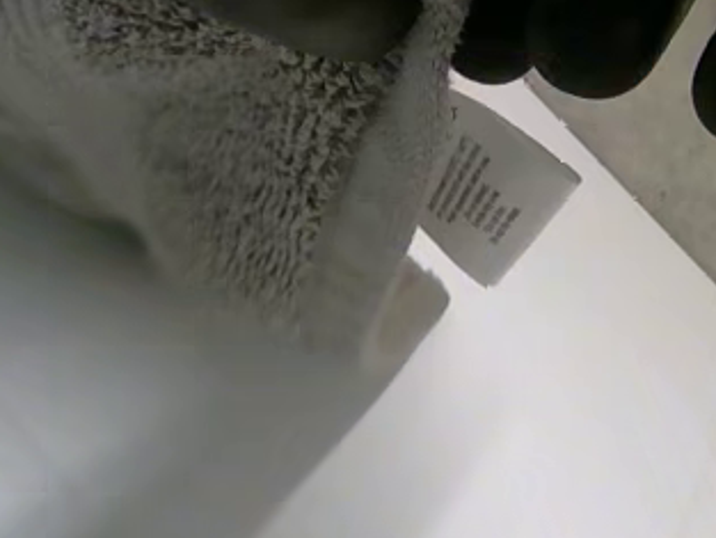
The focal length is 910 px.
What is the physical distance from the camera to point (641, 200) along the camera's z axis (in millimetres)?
728

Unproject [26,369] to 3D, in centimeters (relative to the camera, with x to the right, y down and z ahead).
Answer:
(-10.8, 3.2, 32.1)

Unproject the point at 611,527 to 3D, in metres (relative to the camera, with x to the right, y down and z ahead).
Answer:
(0.123, 0.124, 0.440)

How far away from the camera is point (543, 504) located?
42.2 cm

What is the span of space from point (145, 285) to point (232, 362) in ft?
0.149

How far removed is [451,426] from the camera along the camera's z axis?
41.8 centimetres

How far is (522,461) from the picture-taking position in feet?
1.418

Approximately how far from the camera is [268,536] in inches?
13.12

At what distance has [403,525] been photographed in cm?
36.9

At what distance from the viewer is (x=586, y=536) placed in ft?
1.399

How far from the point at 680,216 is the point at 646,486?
307 mm

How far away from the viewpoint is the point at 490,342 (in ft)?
1.548

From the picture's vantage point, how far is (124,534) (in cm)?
30.6

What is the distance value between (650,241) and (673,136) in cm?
8.9

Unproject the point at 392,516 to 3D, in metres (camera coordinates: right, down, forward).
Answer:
(0.015, 0.096, 0.369)
